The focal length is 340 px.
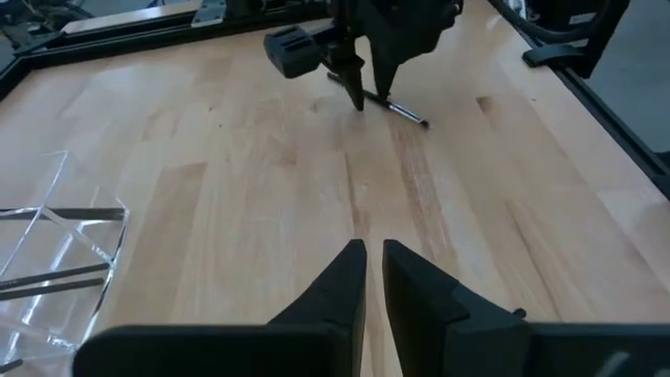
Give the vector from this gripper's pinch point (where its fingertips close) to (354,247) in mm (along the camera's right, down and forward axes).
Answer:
(-5, -3, -11)

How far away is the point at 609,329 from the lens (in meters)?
0.04

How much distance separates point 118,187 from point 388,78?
0.29m

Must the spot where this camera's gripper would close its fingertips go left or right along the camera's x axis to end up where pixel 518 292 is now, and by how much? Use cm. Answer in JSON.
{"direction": "right", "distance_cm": 10.9}

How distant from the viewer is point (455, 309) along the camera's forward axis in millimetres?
62

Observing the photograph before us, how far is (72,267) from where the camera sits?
0.933 ft

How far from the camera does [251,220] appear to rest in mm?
292

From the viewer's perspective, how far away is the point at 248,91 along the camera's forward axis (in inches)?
16.66

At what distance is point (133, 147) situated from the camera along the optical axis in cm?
38.3

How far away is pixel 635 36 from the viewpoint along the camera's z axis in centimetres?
186.5

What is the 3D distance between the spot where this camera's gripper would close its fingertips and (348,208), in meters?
0.17

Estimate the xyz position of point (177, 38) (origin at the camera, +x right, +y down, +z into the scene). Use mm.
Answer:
(-255, -245, 535)

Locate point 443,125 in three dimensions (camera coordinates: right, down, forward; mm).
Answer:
(104, -67, 335)

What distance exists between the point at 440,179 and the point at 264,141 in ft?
0.60

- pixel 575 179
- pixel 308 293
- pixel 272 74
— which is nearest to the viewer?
pixel 308 293

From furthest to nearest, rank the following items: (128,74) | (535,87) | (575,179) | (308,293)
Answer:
(128,74)
(535,87)
(575,179)
(308,293)

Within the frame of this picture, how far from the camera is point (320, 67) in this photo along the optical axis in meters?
0.43

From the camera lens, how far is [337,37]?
297mm

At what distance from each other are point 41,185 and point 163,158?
5.38 inches

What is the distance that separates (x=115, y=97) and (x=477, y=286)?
1.641ft

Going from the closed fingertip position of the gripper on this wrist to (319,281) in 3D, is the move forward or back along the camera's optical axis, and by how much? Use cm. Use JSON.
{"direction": "back", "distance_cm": 3.5}

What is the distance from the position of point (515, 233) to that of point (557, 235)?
0.03 meters

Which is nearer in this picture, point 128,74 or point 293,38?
point 293,38

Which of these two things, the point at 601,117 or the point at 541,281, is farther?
the point at 601,117

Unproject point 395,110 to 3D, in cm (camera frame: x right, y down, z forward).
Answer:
(6.0, -8.6, 35.7)

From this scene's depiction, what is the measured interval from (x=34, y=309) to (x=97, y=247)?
61 millimetres
